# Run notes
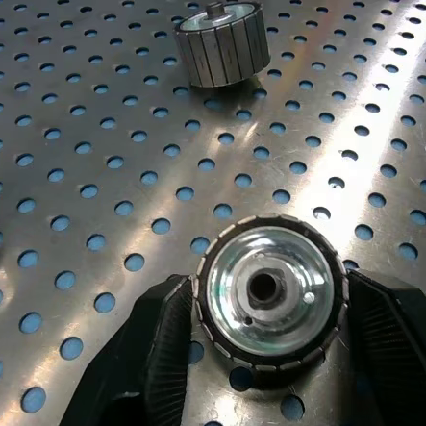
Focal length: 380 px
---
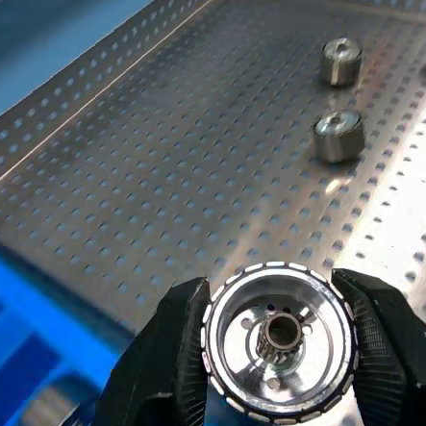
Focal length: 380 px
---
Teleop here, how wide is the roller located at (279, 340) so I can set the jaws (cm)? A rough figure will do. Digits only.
4
